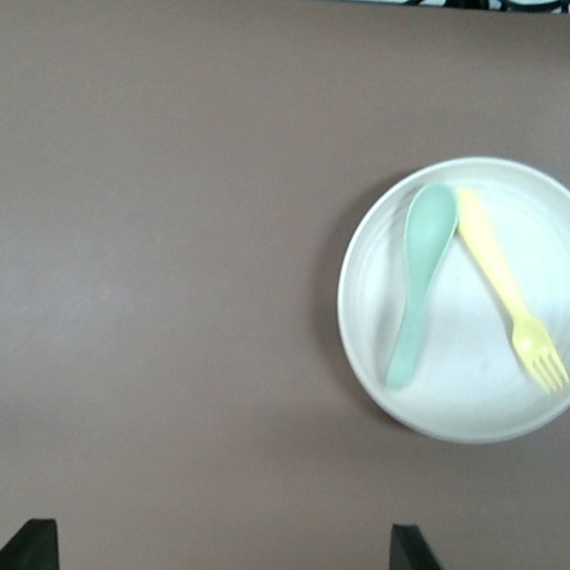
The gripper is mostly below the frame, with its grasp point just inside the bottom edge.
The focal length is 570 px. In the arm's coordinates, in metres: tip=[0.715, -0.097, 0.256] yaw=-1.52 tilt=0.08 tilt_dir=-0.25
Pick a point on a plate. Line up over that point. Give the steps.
Plate: at (567, 263)
Going straight down, the gripper lands at: (239, 422)
Error right in the picture ≈ 0.246 m
Error up in the picture ≈ 0.114 m
Picture right, in the arm's axes = (cos(yaw), sin(yaw)) = (cos(-1.52), sin(-1.52)) = (0.051, -0.999)
Picture up, in the arm's axes = (-sin(yaw), cos(yaw)) = (0.999, 0.051)
Move = error right × picture right + error up × picture up = 0.246 × (0.051, -0.999) + 0.114 × (0.999, 0.051) = (0.126, -0.240) m
Goal = tip + move = (0.715, -0.097) + (0.126, -0.240) = (0.841, -0.337) m
Distance to move = √(0.126² + (-0.240)²) = 0.271 m
Lined up before the move (within 0.02 m)? 0.271 ≥ 0.02, so no
